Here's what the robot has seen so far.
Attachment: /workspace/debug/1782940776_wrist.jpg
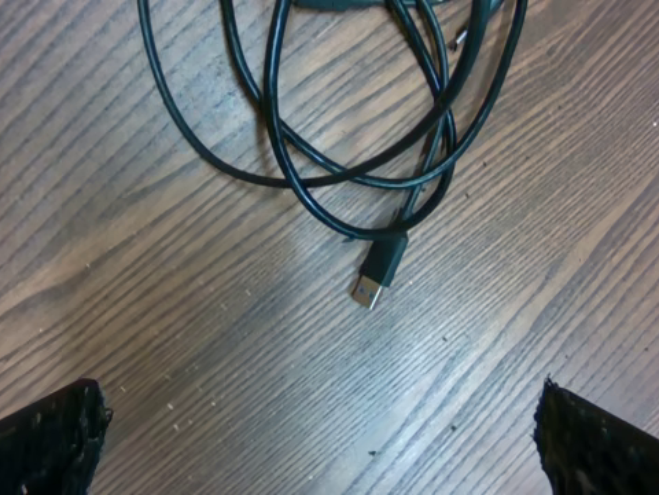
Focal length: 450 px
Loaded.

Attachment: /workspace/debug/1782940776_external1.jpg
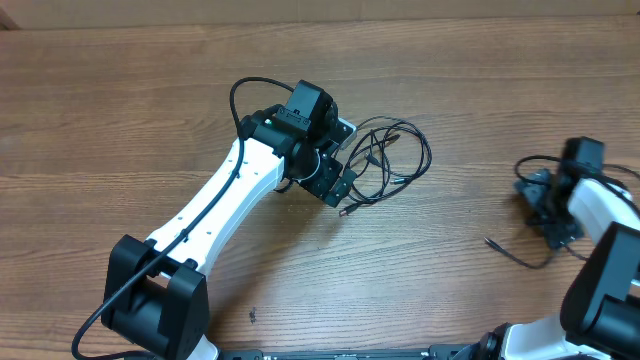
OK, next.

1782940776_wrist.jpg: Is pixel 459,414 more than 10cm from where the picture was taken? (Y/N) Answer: Y.
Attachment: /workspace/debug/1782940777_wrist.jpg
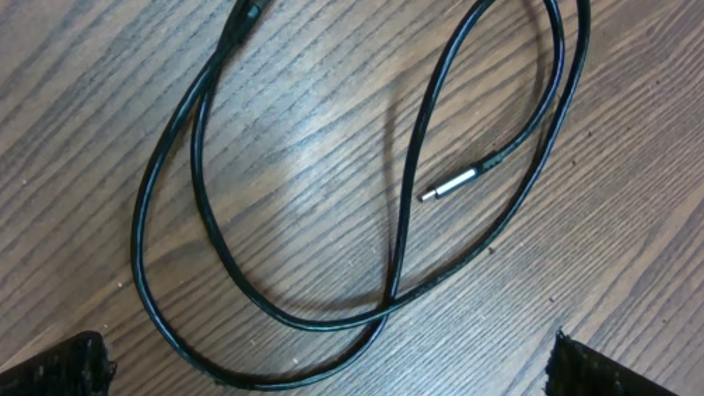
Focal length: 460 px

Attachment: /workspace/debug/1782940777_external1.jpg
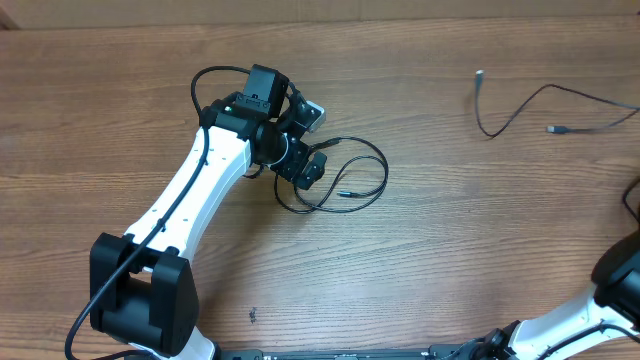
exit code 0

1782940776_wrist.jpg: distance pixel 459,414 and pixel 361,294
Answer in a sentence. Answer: A straight line from pixel 459,414 to pixel 361,294 would be 9.0cm long.
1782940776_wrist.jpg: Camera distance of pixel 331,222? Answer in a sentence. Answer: Pixel 331,222 lies at roughly 20.1cm from the camera.
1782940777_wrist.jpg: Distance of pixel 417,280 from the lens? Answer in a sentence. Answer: The estimated depth of pixel 417,280 from the camera is 22.9cm.
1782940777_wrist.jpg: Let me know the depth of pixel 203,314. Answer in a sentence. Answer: Pixel 203,314 sits 20.7cm from the camera.
